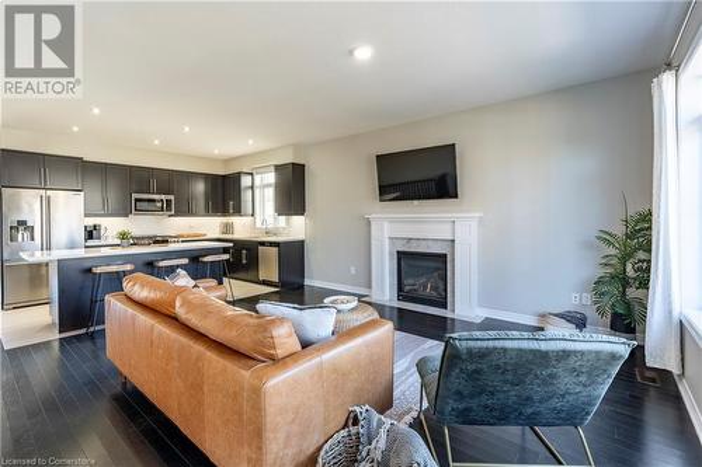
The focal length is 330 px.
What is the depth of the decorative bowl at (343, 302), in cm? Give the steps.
Endpoints: (323, 301), (358, 303)
Real size ≈ 33.6 cm
Apparent size = sqrt((358 - 323)^2 + (303 - 301)^2) = 35 px
Depth = focal length * real size / apparent size = 330 * 33.6 / 35 = 316.8 cm
